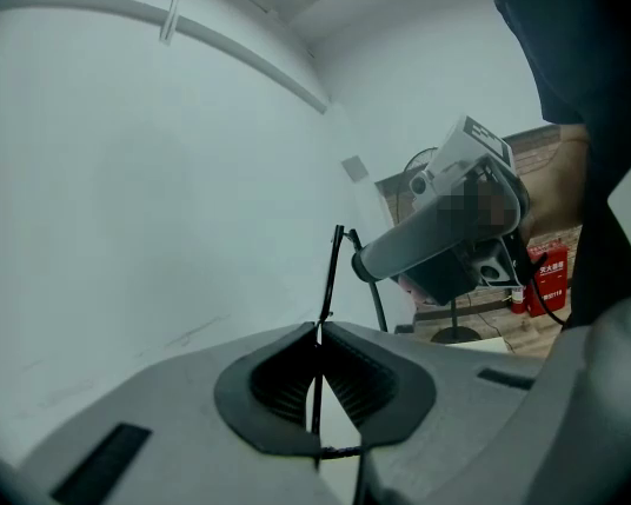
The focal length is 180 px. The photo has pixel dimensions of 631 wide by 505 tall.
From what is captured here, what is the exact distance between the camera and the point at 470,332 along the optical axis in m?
1.103

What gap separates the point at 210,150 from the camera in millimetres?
429

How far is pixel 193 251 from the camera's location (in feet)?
1.203

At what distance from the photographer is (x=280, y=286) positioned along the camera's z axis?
0.567 metres

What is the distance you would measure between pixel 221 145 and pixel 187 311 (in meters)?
0.485

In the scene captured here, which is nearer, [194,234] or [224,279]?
[194,234]

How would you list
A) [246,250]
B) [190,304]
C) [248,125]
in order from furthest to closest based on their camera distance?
1. [248,125]
2. [246,250]
3. [190,304]

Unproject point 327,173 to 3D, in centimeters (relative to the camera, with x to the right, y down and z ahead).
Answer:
(7.8, -49.5, 104.9)

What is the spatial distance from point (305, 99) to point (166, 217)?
129.6cm

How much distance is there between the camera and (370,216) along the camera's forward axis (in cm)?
146.6

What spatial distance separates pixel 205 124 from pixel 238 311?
0.565m

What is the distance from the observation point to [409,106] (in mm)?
1115

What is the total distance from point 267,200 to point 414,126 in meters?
1.420

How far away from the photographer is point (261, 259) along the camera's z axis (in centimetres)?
52.9

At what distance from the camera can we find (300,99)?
39.22 inches

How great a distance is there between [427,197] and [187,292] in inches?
18.04

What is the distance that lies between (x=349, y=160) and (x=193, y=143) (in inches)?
45.88

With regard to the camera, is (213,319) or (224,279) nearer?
(213,319)

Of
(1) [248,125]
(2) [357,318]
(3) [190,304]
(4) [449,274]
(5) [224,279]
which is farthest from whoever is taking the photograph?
(2) [357,318]

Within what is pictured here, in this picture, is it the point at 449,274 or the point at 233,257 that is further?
the point at 233,257

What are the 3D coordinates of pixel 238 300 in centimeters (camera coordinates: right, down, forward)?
(-19.9, 12.8, 43.8)

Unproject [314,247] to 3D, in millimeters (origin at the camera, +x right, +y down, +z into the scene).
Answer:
(-3, -20, 765)

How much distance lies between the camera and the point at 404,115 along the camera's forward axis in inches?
45.49
